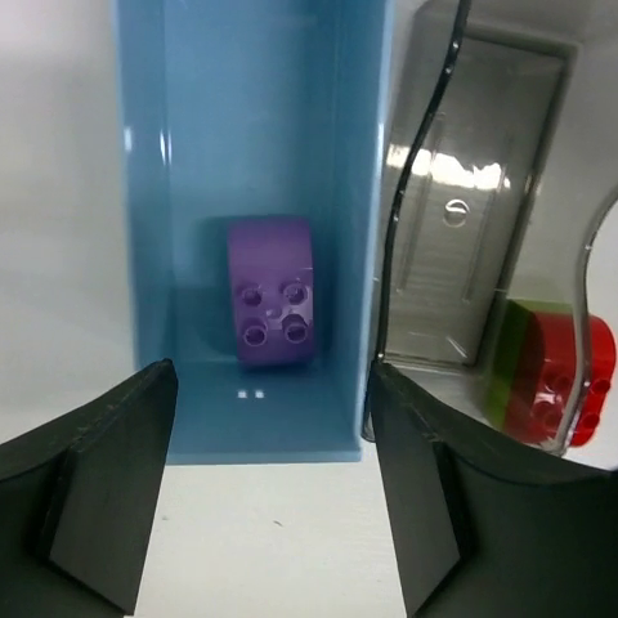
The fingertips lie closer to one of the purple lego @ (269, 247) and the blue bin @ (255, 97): the purple lego.
